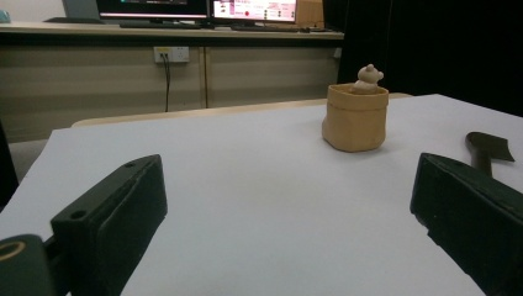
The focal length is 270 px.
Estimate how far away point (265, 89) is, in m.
1.658
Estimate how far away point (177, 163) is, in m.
0.312
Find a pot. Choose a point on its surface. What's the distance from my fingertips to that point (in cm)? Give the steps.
Where the fingertips would meet: at (284, 166), depth ≈ 11.4 cm
Pot: at (355, 116), depth ≈ 33.0 cm
Ahead = object depth − fingertip depth = 33.0 − 11.4 = 21.6 cm
Right of the fingertips ≈ 10.6 cm
Down from the fingertips ≈ -4.7 cm
Straight-line distance = √(ahead² + right² + down²) = √(21.6² + 10.6² + (-4.7)²) = 24.5 cm
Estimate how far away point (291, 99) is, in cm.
174.4
